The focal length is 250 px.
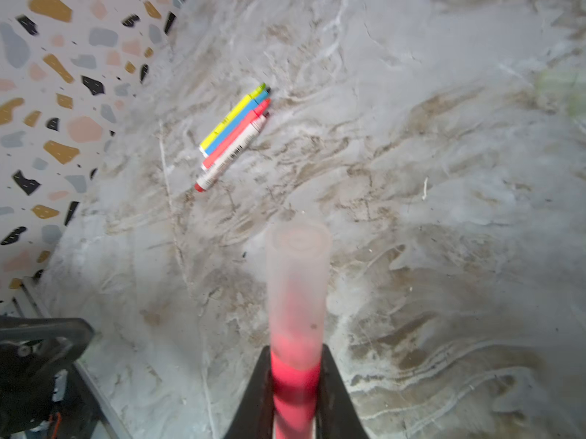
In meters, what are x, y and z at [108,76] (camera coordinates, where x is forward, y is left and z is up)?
(0.560, 0.418, 0.305)

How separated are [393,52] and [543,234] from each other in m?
0.21

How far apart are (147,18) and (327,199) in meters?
0.69

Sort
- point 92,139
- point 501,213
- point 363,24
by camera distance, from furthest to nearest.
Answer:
point 92,139
point 363,24
point 501,213

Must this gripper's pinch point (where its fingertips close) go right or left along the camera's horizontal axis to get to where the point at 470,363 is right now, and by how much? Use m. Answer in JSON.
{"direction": "right", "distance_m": 0.112}

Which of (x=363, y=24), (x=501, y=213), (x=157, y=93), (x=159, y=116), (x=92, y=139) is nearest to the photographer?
(x=501, y=213)

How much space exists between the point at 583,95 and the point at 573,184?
6.5 cm

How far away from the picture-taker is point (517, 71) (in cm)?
19.5

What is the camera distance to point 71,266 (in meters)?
0.44

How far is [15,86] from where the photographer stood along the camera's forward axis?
0.46 metres

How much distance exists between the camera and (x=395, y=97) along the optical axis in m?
0.24

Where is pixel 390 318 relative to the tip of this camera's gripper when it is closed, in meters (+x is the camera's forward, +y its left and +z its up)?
(0.089, -0.073, -0.019)

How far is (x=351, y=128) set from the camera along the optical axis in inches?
9.96

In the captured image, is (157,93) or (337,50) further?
(157,93)

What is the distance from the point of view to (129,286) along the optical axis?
34.5 cm

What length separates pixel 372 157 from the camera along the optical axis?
23.1 cm

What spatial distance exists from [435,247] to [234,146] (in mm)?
244

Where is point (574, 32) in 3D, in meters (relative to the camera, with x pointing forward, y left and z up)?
(0.185, -0.215, 0.134)

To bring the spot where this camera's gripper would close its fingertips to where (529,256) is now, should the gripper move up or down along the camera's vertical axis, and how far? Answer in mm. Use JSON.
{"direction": "up", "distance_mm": 27}

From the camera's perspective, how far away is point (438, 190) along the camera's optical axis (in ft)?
0.64

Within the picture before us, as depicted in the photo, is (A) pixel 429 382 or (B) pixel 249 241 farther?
(B) pixel 249 241

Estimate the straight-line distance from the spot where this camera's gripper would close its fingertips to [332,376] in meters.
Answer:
0.02

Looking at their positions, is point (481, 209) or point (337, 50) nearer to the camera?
point (481, 209)

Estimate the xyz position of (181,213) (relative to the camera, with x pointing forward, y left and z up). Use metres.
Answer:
(0.341, 0.153, 0.008)

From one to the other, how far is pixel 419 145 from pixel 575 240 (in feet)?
0.38

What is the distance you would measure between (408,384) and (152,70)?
2.248 ft

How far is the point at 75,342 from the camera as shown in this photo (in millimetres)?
151
